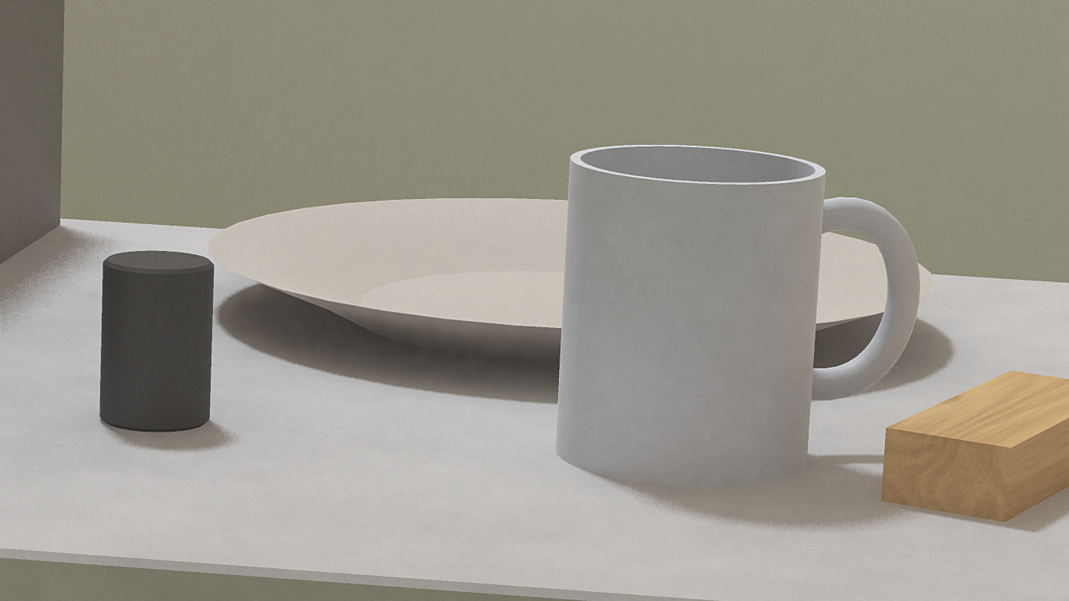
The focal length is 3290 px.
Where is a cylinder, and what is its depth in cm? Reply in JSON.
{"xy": [156, 341], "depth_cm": 98.8}
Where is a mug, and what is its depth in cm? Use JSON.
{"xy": [707, 313], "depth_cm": 95.0}
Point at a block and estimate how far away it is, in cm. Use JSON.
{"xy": [983, 449], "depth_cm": 93.5}
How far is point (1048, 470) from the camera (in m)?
0.963
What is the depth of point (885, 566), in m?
0.883
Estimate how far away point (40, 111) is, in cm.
129.8
